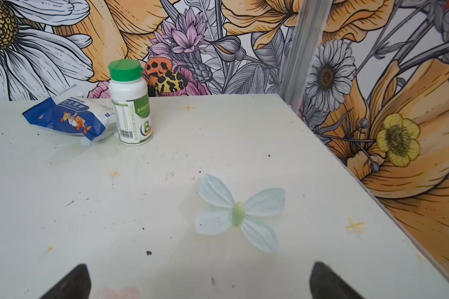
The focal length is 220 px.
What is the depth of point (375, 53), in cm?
31.6
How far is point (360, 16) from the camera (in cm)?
33.6
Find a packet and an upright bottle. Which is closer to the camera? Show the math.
Packet: pixel (67, 117), depth: about 32.2 cm
Upright bottle: pixel (129, 103), depth: about 29.0 cm
Compare the depths: 29.0 < 32.2
Answer: upright bottle
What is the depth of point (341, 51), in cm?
37.6
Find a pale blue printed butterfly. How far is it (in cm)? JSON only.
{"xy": [237, 213], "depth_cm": 24.4}
